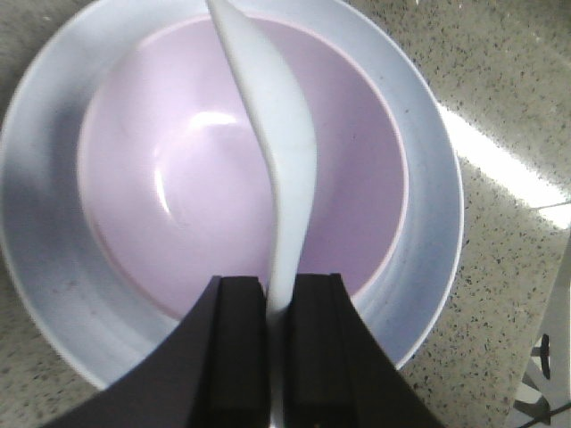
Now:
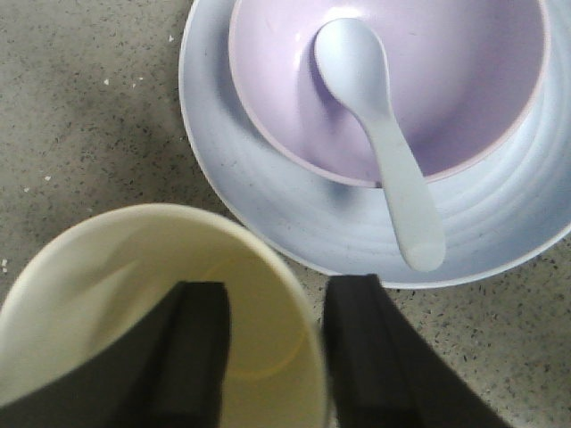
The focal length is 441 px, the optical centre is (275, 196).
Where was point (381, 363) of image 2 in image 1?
on the gripper
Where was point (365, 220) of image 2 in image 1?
hidden
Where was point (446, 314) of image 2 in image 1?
out of view
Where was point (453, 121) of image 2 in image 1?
[316, 242]
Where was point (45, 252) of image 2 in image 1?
out of view
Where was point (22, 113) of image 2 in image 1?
out of view
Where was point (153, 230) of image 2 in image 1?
out of view
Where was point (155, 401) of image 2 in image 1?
on the gripper
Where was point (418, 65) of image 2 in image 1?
hidden
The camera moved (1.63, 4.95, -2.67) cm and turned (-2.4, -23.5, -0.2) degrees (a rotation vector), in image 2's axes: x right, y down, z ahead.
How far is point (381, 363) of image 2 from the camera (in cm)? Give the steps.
In image 1: it moves with the camera, so can't triangulate
Depth by eye ≈ 7.8 cm
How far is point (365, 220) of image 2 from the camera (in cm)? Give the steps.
In image 1: hidden, so can't triangulate
Depth by eye ≈ 23.4 cm
